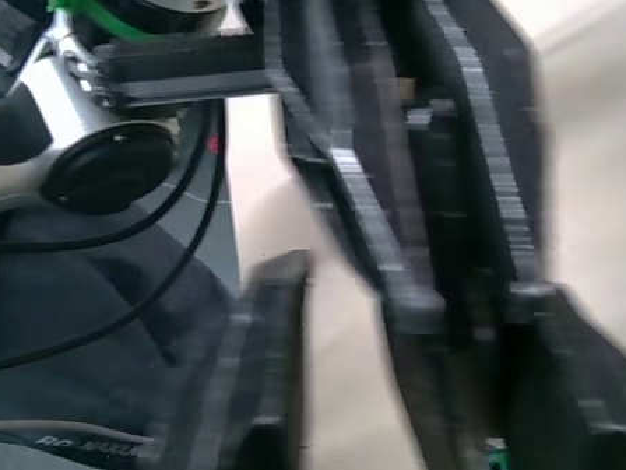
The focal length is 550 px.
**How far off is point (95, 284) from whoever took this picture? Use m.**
The depth is 0.675 metres.

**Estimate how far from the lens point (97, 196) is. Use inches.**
The depth is 10.8 inches.

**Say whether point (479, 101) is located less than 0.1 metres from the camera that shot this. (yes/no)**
yes

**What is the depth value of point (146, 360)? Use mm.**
731 millimetres or so.

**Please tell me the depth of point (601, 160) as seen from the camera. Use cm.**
25.8 centimetres or so.

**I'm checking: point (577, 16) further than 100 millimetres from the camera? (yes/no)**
yes

